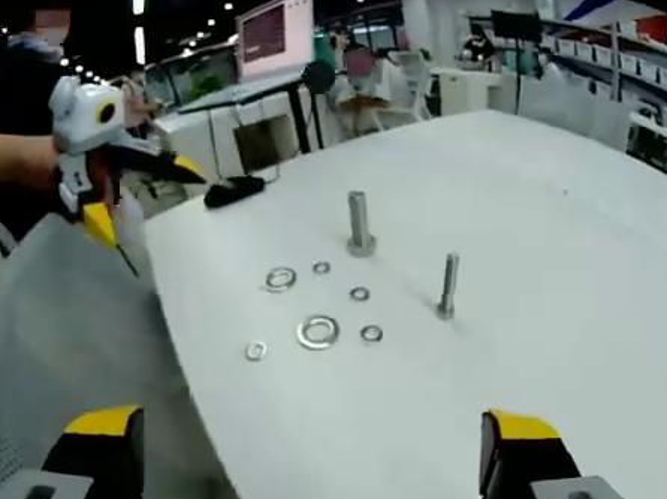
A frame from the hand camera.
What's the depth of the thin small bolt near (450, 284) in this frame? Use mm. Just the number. 235
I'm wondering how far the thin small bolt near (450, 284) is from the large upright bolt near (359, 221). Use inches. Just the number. 4.8
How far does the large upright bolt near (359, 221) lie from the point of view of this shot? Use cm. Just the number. 32.3
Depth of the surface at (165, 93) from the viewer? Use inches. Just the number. 139.3
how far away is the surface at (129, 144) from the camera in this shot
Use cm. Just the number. 29.7
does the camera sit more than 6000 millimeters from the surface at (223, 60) No
